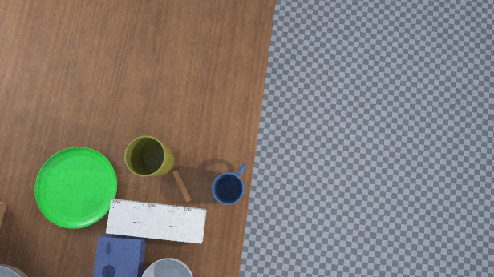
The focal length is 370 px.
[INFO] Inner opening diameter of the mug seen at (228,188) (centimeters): 6.6
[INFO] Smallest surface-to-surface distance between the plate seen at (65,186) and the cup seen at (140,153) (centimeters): 6.7
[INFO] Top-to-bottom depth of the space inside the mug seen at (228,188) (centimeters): 7.6
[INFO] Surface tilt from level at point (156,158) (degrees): 0
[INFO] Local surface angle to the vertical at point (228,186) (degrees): 90
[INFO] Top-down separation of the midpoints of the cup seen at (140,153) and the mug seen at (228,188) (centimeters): 19.2
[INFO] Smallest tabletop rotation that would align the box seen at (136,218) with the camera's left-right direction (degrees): 6
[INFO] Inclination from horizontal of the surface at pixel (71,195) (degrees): 0
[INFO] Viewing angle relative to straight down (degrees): 8
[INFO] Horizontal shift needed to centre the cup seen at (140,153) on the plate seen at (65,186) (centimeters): 20.7
